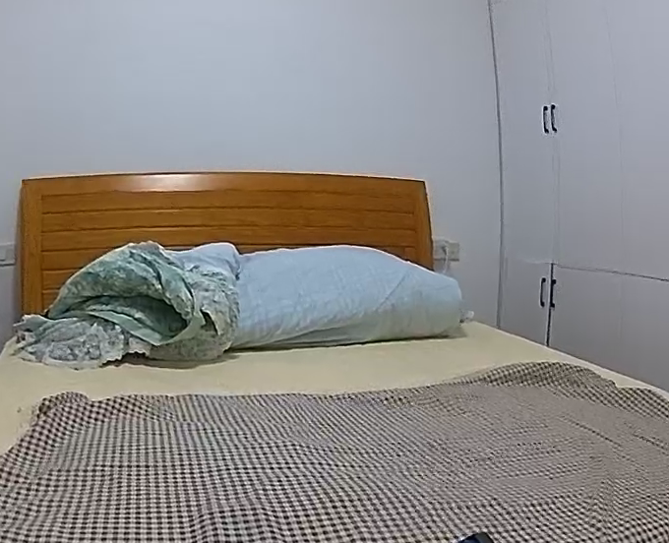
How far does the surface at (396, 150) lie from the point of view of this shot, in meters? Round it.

About 2.79 meters

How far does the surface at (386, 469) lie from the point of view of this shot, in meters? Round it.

About 0.87 meters

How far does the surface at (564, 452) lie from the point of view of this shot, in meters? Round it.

About 0.97 meters

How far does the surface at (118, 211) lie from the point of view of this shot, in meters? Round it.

About 2.31 meters

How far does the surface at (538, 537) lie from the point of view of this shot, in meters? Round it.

About 0.66 meters

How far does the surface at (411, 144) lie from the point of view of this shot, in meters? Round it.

About 2.81 meters

